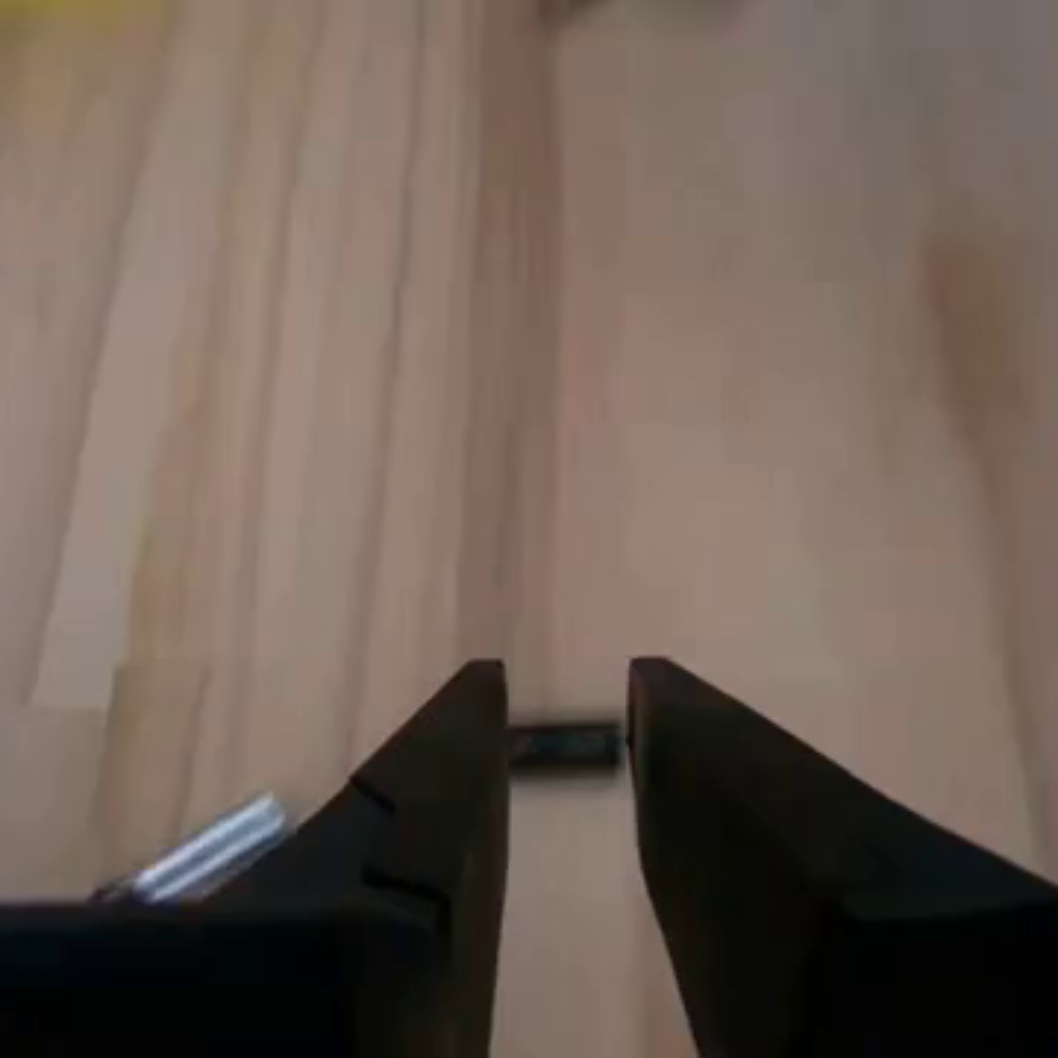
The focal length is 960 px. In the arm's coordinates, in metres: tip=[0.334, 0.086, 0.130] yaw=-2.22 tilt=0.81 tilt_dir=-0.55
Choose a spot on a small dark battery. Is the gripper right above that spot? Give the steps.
Small dark battery: pixel (565, 747)
Where the gripper would land: (594, 857)
Error right in the picture ≈ -0.005 m
Error up in the picture ≈ 0.024 m
Picture right, in the arm's axes = (cos(yaw), sin(yaw)) = (cos(-2.22), sin(-2.22)) = (-0.605, -0.797)
Picture up, in the arm's axes = (-sin(yaw), cos(yaw)) = (0.797, -0.605)
Move = error right * picture right + error up * picture up = -0.005 * (-0.605, -0.797) + 0.024 * (0.797, -0.605) = (0.022, -0.011) m
New position = tip + move = (0.334, 0.086) + (0.022, -0.011) = (0.356, 0.075) m
Distance to move = sqrt(0.022^2 + (-0.011)^2) = 0.025 m
Lined up (within 0.02 m)? 0.025 >= 0.02, so no
